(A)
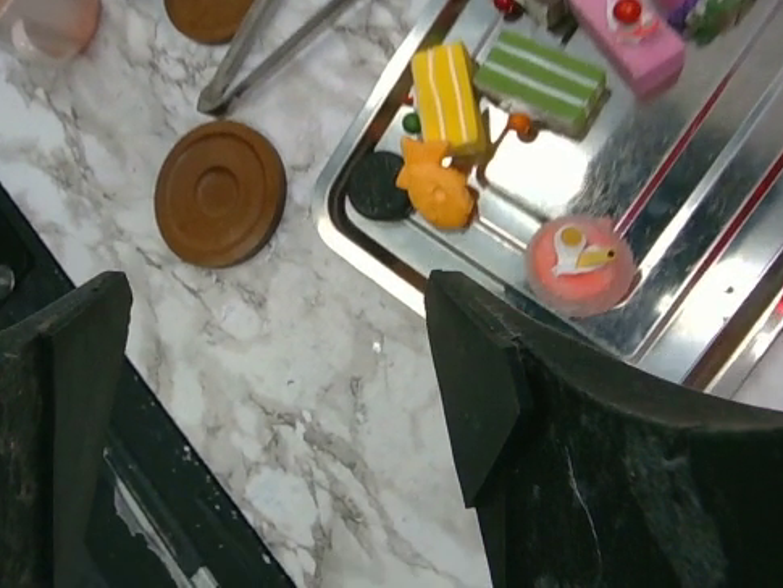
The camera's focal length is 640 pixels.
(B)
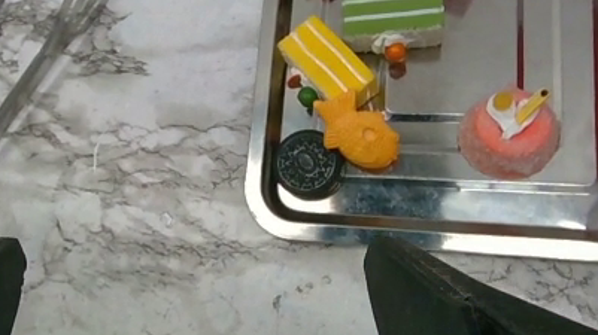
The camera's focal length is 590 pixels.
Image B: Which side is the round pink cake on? right
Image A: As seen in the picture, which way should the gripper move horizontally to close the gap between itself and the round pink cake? right
